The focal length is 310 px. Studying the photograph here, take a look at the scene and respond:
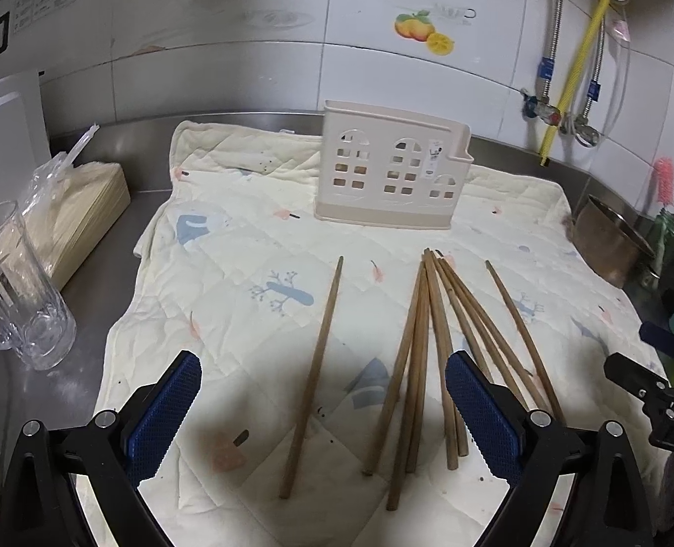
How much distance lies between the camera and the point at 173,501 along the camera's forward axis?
127mm

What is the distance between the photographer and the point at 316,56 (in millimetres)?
355

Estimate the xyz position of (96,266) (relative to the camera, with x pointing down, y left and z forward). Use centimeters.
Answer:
(-0.7, 28.3, 27.8)

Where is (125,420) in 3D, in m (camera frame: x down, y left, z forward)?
(0.041, 0.057, 0.062)

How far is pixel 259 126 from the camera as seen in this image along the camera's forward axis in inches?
15.22

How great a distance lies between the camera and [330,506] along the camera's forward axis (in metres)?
0.146

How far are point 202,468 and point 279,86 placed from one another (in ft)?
1.494

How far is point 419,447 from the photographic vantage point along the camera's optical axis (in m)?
0.182

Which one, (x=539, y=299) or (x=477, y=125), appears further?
(x=477, y=125)

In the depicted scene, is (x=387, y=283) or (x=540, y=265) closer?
(x=387, y=283)

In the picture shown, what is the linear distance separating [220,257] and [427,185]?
25.7 cm

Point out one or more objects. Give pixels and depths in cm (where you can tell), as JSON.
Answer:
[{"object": "glass mug", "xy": [14, 290]}, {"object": "beige utensil holder", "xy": [391, 166], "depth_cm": 33.7}, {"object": "quilted cream cloth", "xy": [242, 265], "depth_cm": 29.8}]

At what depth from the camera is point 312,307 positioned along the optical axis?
27.1 cm

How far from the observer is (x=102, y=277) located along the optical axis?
26.9cm

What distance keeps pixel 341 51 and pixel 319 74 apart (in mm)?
48

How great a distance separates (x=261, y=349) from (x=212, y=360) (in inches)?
1.57

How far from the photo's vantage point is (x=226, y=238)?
325mm

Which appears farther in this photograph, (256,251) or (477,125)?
(477,125)
